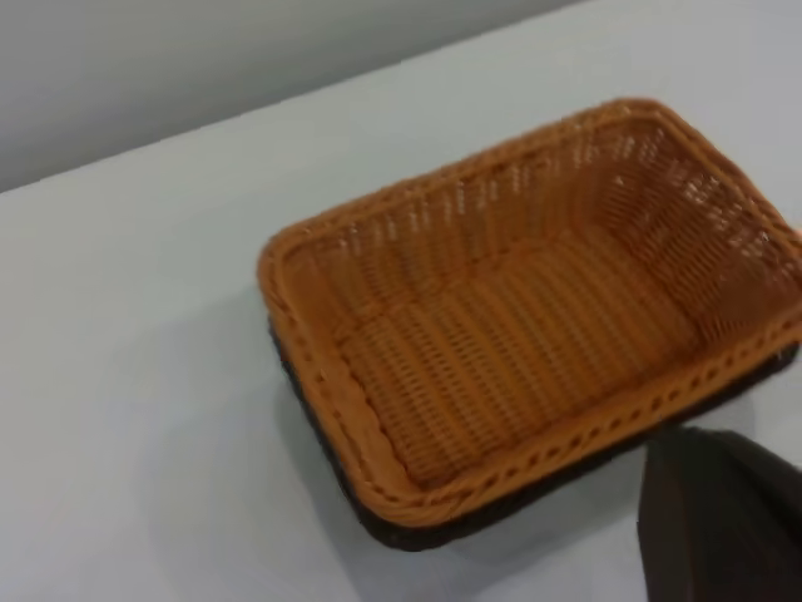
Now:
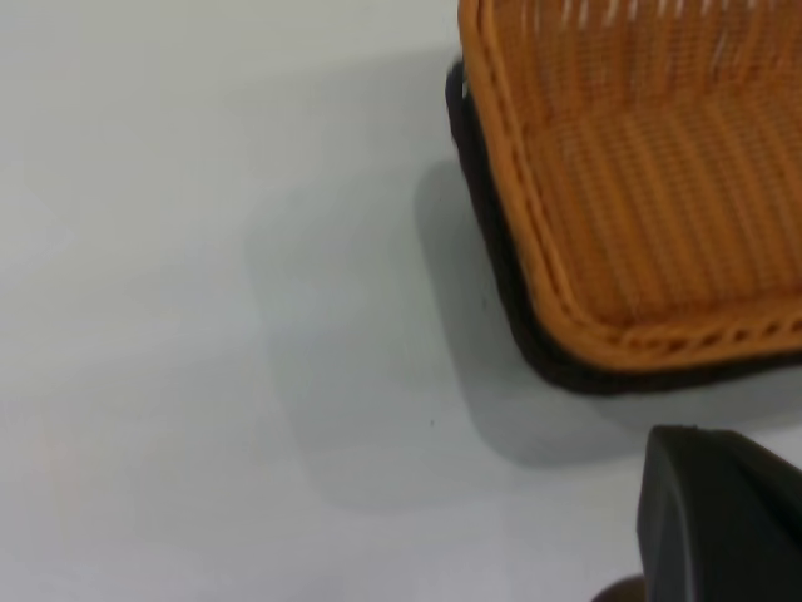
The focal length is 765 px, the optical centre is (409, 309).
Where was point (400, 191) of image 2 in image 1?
[258, 407]
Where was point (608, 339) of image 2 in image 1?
[415, 505]
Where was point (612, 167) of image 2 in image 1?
[415, 352]
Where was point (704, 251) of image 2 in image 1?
[499, 402]
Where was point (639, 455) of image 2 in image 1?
[500, 583]
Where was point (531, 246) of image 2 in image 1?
[343, 447]
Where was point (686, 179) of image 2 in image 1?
[473, 349]
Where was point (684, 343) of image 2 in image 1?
[470, 491]
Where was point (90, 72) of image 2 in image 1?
out of view
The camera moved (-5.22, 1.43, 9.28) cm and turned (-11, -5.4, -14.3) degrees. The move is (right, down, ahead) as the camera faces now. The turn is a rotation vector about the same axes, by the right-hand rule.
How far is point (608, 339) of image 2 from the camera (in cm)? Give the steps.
Match in image 1: (415, 505)
Lens distortion: small
Without the rotation = (415, 505) rotated by (11, 5.4, 14.3) degrees = (456, 360)
Shift in x = 456 - 608 = -152 px
Pixels from centre = 456 - 409 = 47 px
Depth = (focal length · move right - pixels from centre · move ahead) / shift = (765 · (-5.22) - 47 · 9.28) / (-152) = (-3993.3 - 436.16) / (-152) = -4429.46 / (-152) = 29.1 cm
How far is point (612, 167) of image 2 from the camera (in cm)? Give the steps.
Match in image 1: (415, 352)
Lens distortion: small
Without the rotation = (415, 352) rotated by (11, 5.4, 14.3) degrees = (495, 215)
Shift in x = 495 - 612 = -117 px
Pixels from centre = 495 - 409 = 86 px
Depth = (focal length · move right - pixels from centre · move ahead) / shift = (765 · (-5.22) - 86 · 9.28) / (-117) = (-3993.3 - 798.08) / (-117) = -4791.38 / (-117) = 41.0 cm
